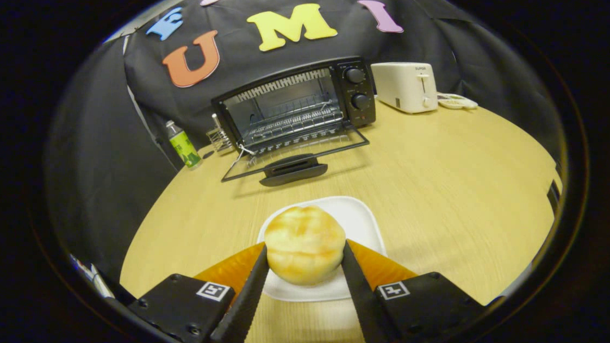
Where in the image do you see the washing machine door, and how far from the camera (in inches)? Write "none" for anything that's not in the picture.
none
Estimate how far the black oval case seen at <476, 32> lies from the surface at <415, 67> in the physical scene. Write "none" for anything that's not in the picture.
none
Tell me the distance from the camera to the surface at <249, 277>.
It's about 3.2 inches away.
Point to a white plate, then give the depth in inches. Write "none" for anything that's not in the picture.
<359, 218>, 7.1 inches
